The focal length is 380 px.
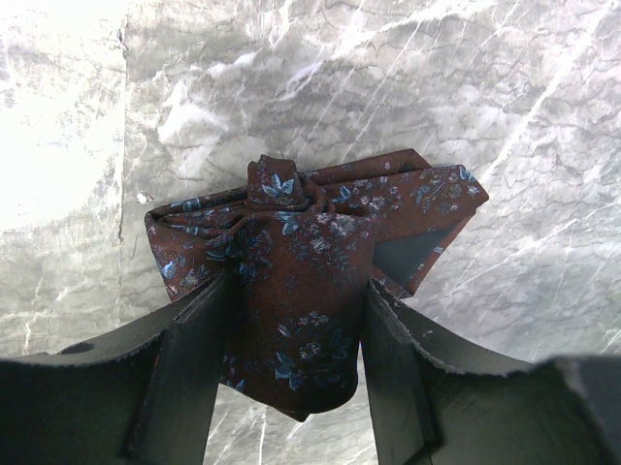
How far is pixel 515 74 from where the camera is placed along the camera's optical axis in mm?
177

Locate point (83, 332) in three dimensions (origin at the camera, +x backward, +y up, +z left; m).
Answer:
(-0.164, -0.043, 0.098)

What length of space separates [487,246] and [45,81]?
221 millimetres

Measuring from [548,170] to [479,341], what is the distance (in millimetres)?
119

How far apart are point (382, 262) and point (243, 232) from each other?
3.00 inches

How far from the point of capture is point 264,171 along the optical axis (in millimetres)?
144

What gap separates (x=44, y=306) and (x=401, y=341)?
0.147m

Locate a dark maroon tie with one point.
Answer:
(310, 242)

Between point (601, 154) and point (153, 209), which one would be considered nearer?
point (153, 209)

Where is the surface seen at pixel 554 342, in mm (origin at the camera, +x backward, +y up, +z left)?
(-286, -82, -187)

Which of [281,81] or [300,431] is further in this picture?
[300,431]

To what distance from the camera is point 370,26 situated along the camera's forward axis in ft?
0.486

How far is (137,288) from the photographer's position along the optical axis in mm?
163

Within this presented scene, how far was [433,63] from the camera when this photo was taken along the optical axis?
0.162 meters

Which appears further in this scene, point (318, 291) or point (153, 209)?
point (153, 209)

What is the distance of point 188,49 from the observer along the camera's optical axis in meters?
0.132

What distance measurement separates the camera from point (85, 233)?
14.8cm

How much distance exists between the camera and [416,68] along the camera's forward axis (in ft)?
0.529
